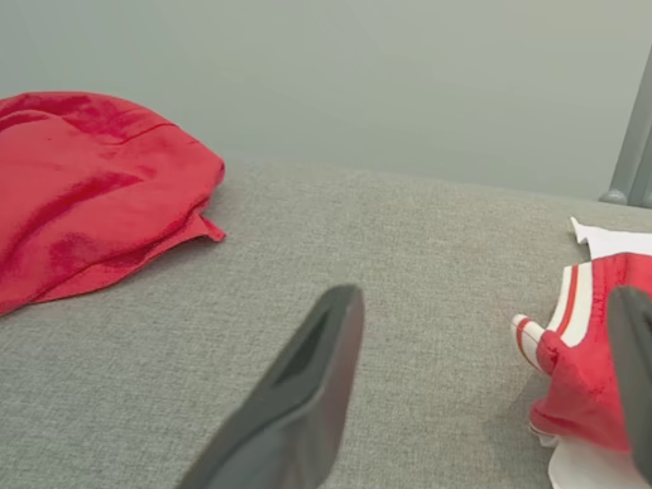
Estimate the distance between the camera and the spot at (523, 442). Report lengths in centimeters.
Answer:
23.0
Estimate the distance between the camera and the spot at (329, 38). Report lengths in centimeters.
Answer:
69.2
Estimate the distance between the camera and the spot at (404, 311). Report lengths in centimeters.
Answer:
29.8
Estimate the distance between the camera and the spot at (41, 291). Report lengths in centimeters.
Answer:
30.3
Estimate the distance between the camera and the spot at (407, 311). Report lengths in centimeters.
Answer:
29.8
Estimate the distance between the camera and the spot at (487, 326). Report lengths in centimeters.
Answer:
28.7
For this image, determine the depth of the spot at (167, 3). Report lengths in centimeters.
Answer:
70.0
How far do you reckon the spot at (487, 326) is from the spot at (404, 311)? Report lengths in centimeters.
Answer:
4.0
